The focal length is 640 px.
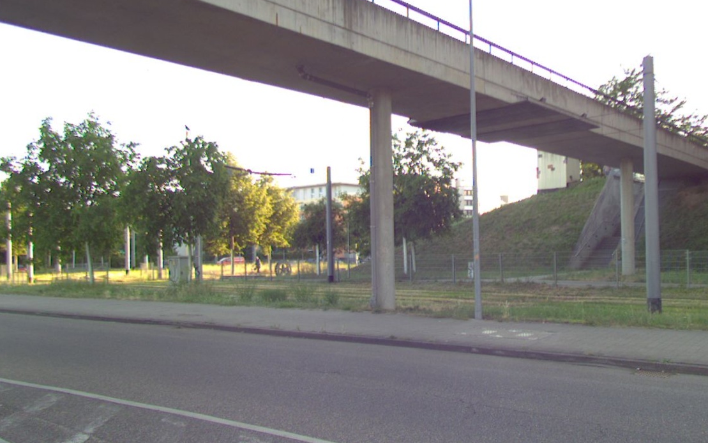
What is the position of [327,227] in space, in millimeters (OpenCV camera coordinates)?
(-1580, 423, 40555)

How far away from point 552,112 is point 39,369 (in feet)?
54.0

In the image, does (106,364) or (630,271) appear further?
(630,271)

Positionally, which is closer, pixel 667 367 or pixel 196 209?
pixel 667 367

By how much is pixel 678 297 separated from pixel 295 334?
14522mm

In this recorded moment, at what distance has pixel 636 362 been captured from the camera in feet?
28.7

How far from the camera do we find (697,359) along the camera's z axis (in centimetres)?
854

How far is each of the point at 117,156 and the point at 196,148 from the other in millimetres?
7956

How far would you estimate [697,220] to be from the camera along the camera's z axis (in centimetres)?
3438

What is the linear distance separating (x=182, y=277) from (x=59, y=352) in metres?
19.0

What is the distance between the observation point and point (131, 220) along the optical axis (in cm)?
2474

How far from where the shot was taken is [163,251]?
954 inches

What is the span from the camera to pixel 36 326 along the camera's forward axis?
16.1 metres

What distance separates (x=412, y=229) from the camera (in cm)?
3715

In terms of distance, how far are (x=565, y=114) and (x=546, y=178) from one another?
86.7 ft

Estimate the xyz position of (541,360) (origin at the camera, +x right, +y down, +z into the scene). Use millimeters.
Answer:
(2934, 2102, 9690)

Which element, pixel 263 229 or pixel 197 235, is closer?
pixel 197 235

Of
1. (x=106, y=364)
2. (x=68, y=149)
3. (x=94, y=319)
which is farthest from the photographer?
(x=68, y=149)

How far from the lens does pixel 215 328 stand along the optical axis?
574 inches

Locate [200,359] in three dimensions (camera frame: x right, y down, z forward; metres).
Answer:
(-2.37, 2.08, 10.00)

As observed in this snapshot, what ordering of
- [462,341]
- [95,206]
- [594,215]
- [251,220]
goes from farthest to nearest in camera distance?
[251,220], [594,215], [95,206], [462,341]

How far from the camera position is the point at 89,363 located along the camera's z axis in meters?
9.70

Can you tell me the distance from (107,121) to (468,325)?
74.7 ft
